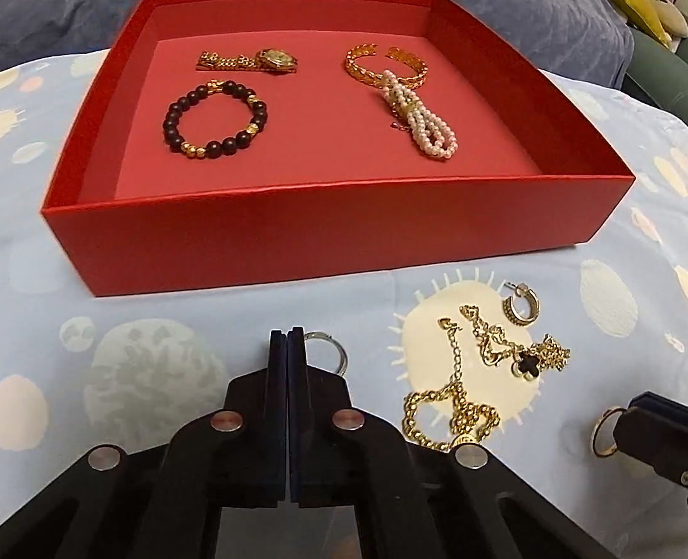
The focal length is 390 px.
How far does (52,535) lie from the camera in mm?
43

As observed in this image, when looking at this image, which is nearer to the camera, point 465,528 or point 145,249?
point 465,528

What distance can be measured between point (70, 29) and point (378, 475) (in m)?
0.79

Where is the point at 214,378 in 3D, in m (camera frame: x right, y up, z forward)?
(-0.042, -0.034, 0.123)

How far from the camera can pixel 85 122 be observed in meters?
0.12

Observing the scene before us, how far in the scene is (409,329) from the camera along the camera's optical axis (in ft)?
0.48

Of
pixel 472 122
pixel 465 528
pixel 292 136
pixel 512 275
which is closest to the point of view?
pixel 465 528

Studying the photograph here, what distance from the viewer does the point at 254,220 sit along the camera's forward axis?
113 millimetres

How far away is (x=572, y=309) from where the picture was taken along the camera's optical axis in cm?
16.7

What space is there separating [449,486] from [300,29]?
320 millimetres

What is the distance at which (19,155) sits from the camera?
15.7 cm

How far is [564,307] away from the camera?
166 mm

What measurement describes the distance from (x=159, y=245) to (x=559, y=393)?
0.534ft

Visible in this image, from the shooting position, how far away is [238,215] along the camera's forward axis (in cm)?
10.9

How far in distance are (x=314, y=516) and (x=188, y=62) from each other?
272mm

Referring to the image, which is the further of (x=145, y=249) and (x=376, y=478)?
(x=145, y=249)

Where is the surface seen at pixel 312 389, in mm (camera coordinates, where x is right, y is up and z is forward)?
(-7, -27, 95)

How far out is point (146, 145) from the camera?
175 mm

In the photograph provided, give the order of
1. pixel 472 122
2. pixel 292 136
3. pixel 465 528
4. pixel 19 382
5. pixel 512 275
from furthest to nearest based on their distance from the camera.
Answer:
pixel 472 122, pixel 292 136, pixel 512 275, pixel 19 382, pixel 465 528

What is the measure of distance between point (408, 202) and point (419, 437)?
78 mm

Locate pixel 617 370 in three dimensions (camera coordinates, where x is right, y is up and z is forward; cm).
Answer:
(13.4, -4.6, 15.3)

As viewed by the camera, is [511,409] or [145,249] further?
[511,409]

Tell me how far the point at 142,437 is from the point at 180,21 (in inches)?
11.34
